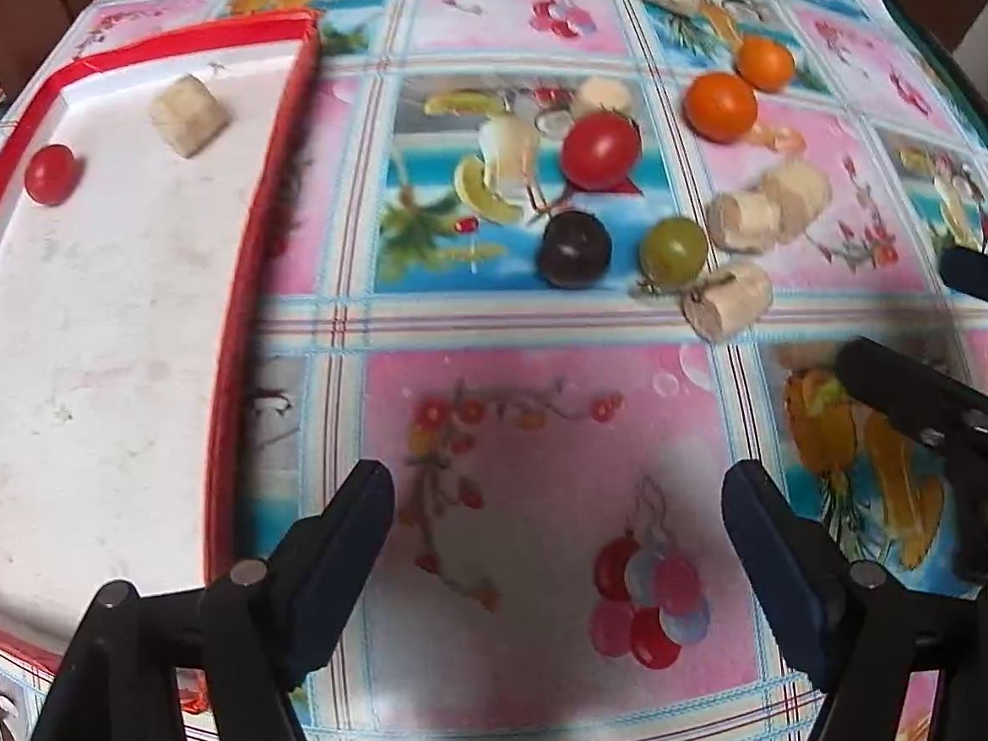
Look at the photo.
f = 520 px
Prompt: How wide is the green fruit at [673, 251], for grasping purposes? Give it in cm. Digits only.
Response: 2.5

Prompt: Along the viewing direction, how far away is the green fruit at [673, 251]? Give it in cm. Digits only.
Response: 17.7

Prompt: Tell me if the red tomato at [603, 144] would slide into a 5 cm opening without touching the sides.
Response: Yes

